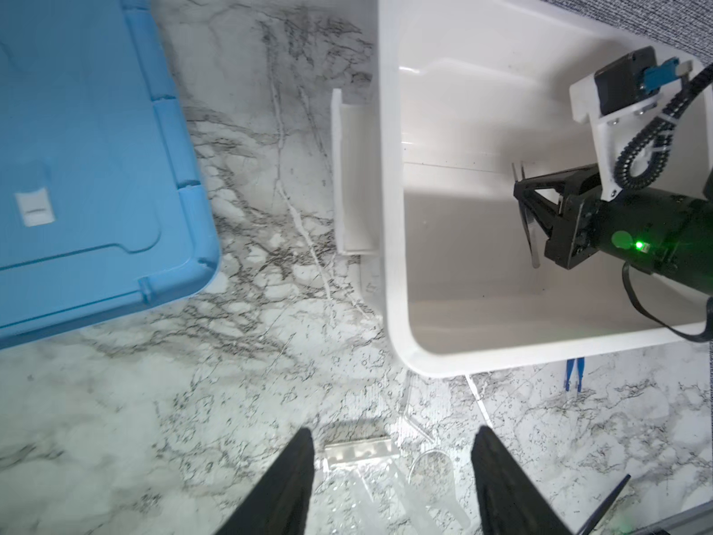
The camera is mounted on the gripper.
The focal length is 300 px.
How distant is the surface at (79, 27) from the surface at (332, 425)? The distance is about 40.9cm.
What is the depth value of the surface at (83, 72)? That's 28.9cm.
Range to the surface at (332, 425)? The camera is 32.4cm from the surface at (332, 425).
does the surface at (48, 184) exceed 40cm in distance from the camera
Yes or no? no
